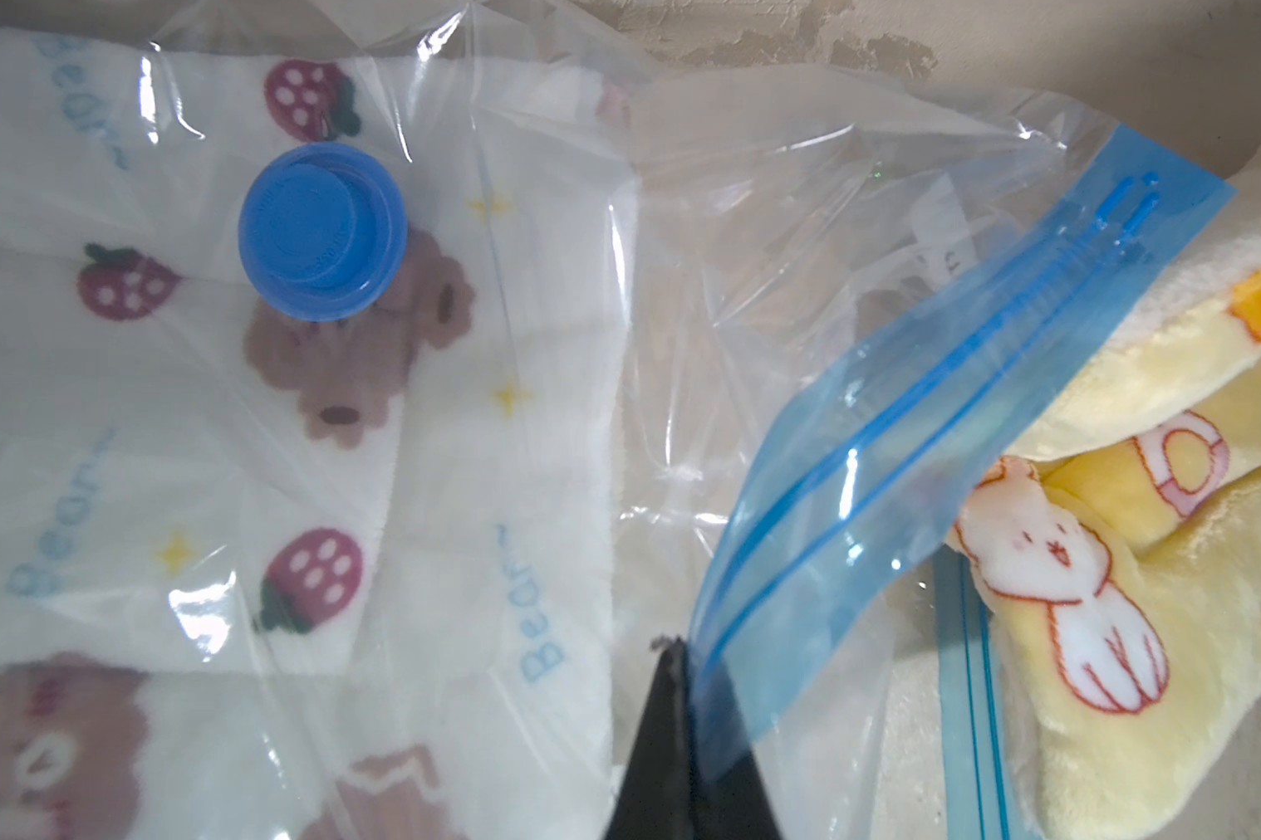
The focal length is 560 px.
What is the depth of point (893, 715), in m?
0.24
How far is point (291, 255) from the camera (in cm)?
18.1
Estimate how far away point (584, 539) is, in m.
0.21
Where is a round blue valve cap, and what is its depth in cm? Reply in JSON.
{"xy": [323, 228], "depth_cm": 18.3}
